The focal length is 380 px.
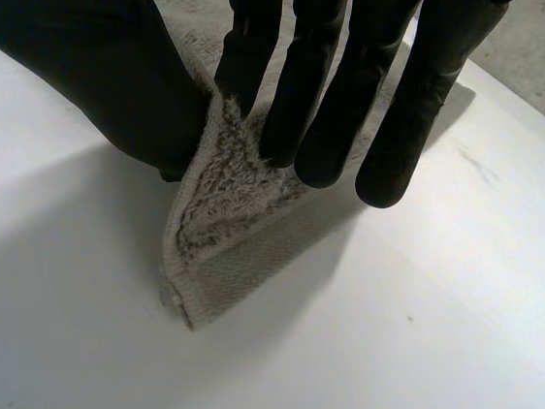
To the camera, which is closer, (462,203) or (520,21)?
(462,203)

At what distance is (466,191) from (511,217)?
3.8cm

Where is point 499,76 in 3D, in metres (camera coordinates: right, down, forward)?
(0.348, -0.197, 0.585)

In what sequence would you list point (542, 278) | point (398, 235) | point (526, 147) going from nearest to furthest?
point (398, 235) < point (542, 278) < point (526, 147)

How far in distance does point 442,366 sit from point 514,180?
22.1cm

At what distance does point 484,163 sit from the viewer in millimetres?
296

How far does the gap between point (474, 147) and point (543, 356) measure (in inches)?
7.09

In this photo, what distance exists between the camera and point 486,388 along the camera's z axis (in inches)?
5.78

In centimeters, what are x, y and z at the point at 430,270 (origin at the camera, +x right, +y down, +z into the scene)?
(7.2, 3.0, 17.7)

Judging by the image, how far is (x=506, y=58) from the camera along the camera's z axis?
57.1cm

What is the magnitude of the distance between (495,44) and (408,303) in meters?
0.569

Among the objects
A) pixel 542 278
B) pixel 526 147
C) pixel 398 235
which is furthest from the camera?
pixel 526 147

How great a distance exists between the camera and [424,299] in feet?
0.533

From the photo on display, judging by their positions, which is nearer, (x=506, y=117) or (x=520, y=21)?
(x=506, y=117)

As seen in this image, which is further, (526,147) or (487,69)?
(487,69)

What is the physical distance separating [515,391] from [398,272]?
6.2 centimetres

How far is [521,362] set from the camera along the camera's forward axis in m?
0.166

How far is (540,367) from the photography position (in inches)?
6.68

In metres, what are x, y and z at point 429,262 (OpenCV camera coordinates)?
(0.073, 0.027, 0.181)

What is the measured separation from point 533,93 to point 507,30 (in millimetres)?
103

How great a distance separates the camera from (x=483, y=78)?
53.0cm

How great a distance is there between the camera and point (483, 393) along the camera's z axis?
0.145 meters

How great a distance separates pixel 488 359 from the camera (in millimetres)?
157
